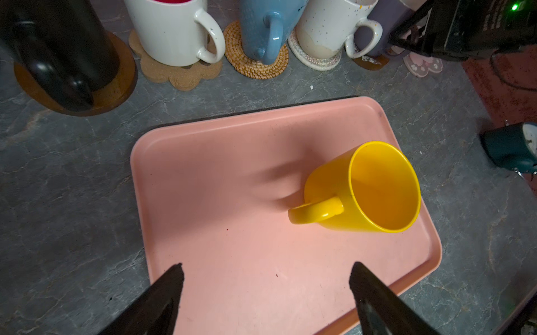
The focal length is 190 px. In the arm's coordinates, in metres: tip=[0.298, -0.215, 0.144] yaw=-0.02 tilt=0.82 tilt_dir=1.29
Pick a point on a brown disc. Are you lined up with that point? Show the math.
Brown disc: at (371, 60)
Going straight down, the gripper lands at: (234, 251)
Offset right in the picture ≈ 0.240 m
Offset up in the picture ≈ 0.305 m
Picture right, in the arm's axes = (cos(yaw), sin(yaw)) = (cos(-0.02), sin(-0.02)) = (1.000, -0.020)
Picture up, in the arm's axes = (-sin(yaw), cos(yaw)) = (0.020, 1.000)
Move = offset right · picture right + offset up · picture up = 0.240 · (1.000, -0.020) + 0.305 · (0.020, 1.000) = (0.246, 0.300) m
New position = tip + move = (0.298, -0.215) + (0.246, 0.300) = (0.544, 0.085) m
Length of the move = √(0.246² + 0.300²) = 0.388 m
Lined up (within 0.02 m)? 0.388 ≥ 0.02, so no
